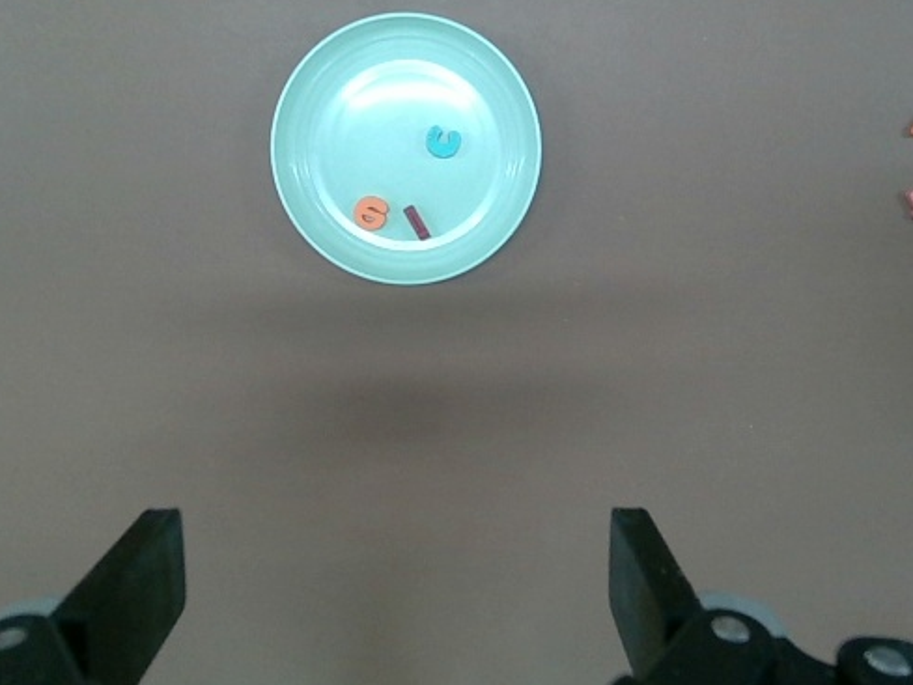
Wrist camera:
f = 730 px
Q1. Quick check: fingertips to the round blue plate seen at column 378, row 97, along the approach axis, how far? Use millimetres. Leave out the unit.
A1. 390

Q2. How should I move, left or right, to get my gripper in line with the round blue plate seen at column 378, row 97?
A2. left

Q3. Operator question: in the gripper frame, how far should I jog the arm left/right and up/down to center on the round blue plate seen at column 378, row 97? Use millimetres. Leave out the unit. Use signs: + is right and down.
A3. [-40, -143]

